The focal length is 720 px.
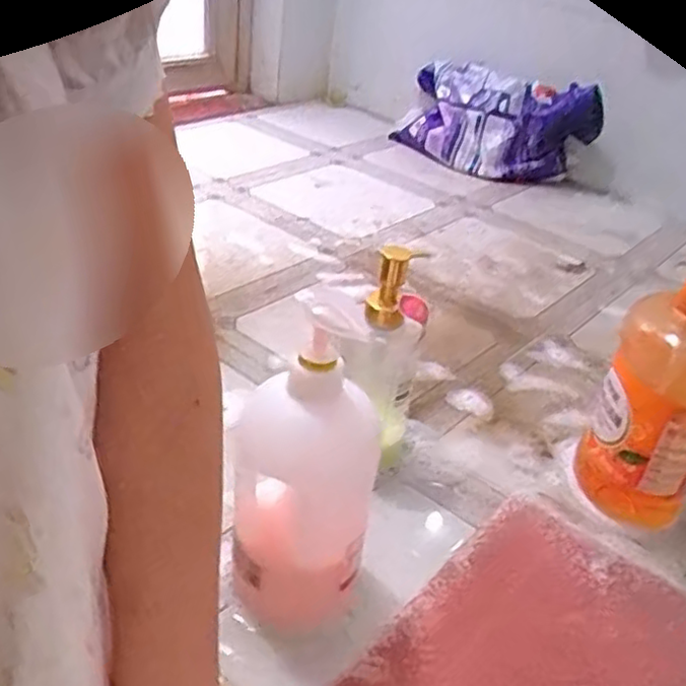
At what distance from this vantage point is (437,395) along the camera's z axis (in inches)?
31.24

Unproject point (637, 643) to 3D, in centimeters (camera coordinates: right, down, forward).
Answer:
(22.3, 22.8, 54.4)

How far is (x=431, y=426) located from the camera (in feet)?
2.40

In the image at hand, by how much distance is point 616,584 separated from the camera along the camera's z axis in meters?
0.59

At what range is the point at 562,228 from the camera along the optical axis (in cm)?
119.8

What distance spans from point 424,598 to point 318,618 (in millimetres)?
91

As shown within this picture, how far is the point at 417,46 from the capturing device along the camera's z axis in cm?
140.3

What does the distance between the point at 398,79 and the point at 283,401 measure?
1.13m

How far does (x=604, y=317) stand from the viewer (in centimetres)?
100.2

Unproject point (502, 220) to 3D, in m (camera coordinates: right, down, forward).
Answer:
(0.260, -0.199, 1.167)

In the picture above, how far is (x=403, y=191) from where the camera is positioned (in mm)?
1255

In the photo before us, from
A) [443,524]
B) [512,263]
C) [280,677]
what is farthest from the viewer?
[512,263]

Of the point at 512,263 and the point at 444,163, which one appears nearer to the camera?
the point at 512,263

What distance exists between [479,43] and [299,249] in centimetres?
58.9

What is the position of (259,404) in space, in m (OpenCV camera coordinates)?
(-0.056, 0.041, 0.479)

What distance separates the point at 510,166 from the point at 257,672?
1.06m

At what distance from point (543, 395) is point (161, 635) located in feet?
1.85

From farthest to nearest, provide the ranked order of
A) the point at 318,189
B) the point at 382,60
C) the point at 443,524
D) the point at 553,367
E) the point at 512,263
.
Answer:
the point at 382,60 > the point at 318,189 > the point at 512,263 > the point at 553,367 > the point at 443,524

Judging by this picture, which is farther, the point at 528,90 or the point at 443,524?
the point at 528,90

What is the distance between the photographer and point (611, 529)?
645 millimetres

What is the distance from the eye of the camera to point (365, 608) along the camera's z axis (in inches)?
21.82

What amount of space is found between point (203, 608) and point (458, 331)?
578 mm
